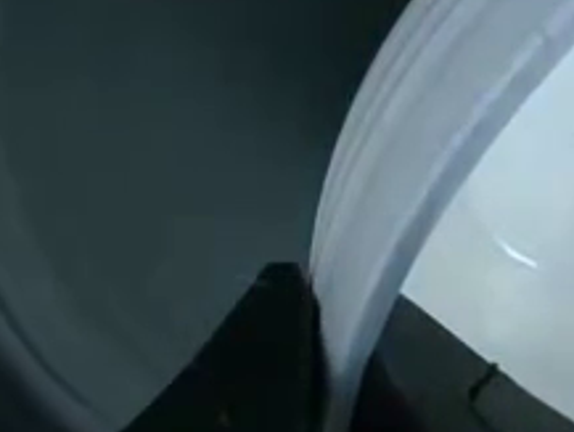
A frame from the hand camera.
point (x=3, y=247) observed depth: 17 cm.
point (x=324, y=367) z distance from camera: 9 cm.
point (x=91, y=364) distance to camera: 19 cm.
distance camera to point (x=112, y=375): 19 cm.
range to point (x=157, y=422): 7 cm.
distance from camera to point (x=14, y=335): 18 cm.
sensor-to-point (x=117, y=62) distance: 16 cm.
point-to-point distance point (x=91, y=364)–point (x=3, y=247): 4 cm.
